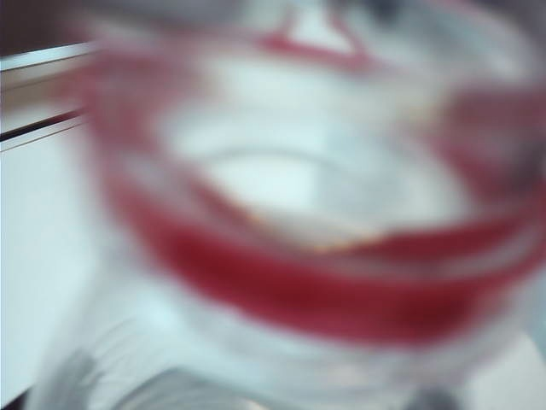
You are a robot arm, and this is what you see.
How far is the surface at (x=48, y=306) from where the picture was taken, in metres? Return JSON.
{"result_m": 0.246}
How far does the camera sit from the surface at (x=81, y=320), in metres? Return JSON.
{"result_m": 0.240}
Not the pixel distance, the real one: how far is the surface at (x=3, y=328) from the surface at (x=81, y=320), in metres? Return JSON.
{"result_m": 0.043}
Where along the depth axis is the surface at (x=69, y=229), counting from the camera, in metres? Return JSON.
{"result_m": 0.299}
